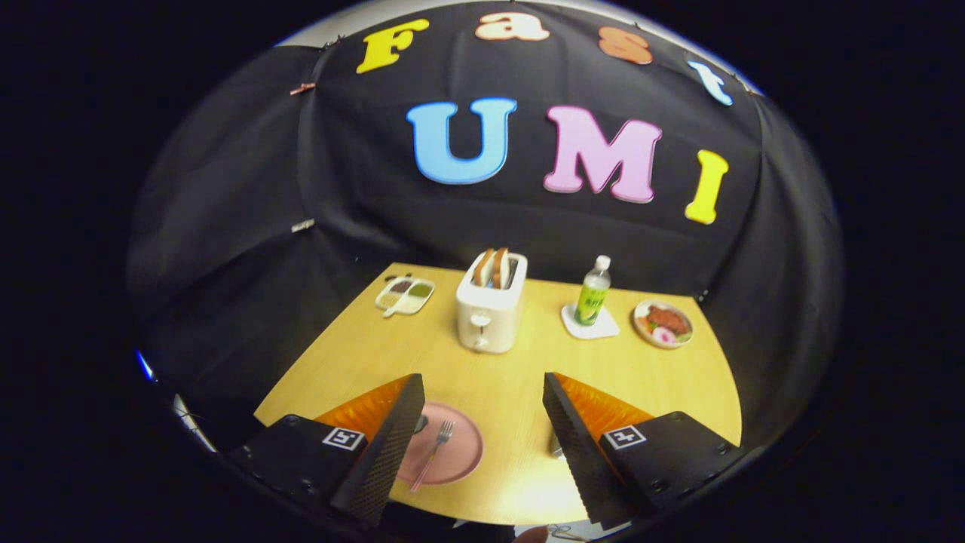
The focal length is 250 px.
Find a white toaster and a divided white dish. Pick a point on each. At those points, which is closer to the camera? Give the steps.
White toaster: at (490, 309), depth ≈ 46.2 cm
Divided white dish: at (405, 294), depth ≈ 73.2 cm
Depths: 46.2 < 73.2
Closer to the camera: white toaster
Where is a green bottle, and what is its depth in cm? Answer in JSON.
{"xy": [593, 294], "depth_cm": 52.9}
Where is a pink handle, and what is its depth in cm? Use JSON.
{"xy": [433, 452], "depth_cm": 30.6}
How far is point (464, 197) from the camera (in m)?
0.716
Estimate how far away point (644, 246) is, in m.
0.695
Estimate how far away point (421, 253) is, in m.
0.876
